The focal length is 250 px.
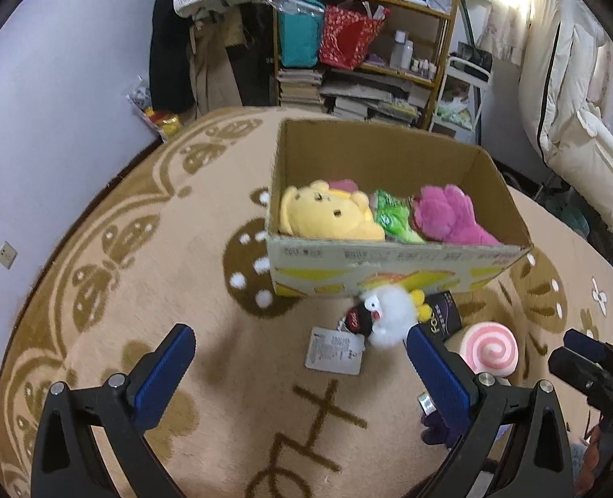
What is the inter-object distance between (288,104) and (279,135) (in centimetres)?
96.7

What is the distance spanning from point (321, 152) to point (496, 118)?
4.283 ft

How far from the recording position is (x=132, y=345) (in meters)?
0.202

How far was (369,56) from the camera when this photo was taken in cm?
80.9

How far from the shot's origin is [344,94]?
91.8 cm

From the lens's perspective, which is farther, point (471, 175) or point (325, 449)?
point (471, 175)

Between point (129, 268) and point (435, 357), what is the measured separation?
12.45 inches

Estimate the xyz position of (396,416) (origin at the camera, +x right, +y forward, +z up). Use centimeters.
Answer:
(8.5, 18.5, -15.6)

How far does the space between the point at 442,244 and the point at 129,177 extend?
49.2 cm

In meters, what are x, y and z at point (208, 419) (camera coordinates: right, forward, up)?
(-0.088, 0.174, -0.153)

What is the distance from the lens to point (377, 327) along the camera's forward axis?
0.200 m

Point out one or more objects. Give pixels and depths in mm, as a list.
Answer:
- dark packet [445, 318]: 217 mm
- pink plush [447, 216]: 217 mm
- yellow plush [329, 216]: 207 mm
- white fluffy toy [390, 314]: 193 mm
- green packet [394, 220]: 245 mm
- cardboard box [386, 269]: 185 mm

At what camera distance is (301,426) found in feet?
0.590

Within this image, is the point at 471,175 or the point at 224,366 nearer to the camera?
the point at 224,366

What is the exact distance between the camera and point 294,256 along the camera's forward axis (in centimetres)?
16.6

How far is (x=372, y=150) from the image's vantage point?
0.254 meters

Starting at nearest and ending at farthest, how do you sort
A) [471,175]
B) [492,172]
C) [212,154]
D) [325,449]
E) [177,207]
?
[325,449], [492,172], [471,175], [177,207], [212,154]

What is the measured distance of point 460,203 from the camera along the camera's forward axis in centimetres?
20.9
